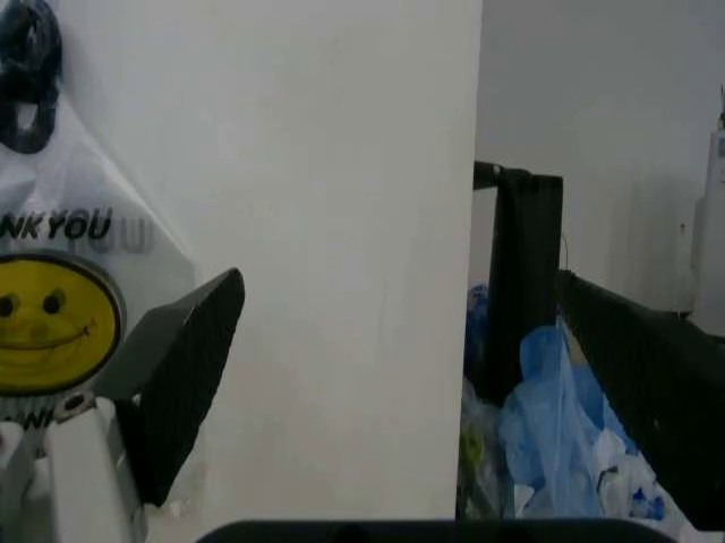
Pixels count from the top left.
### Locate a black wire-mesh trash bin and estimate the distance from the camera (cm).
There isn't a black wire-mesh trash bin in this view.

### Depth of the spot at (335, 58) from the viewer, in cm?
About 44.9 cm.

### Taking depth into account, what's the distance between the spot at (363, 441) and the spot at (505, 345), in cm?
About 84.5 cm.

### what's the gap in depth from the garbage bag @ (57, 294) to the spot at (428, 292)
Measure in cm.
About 11.1 cm.

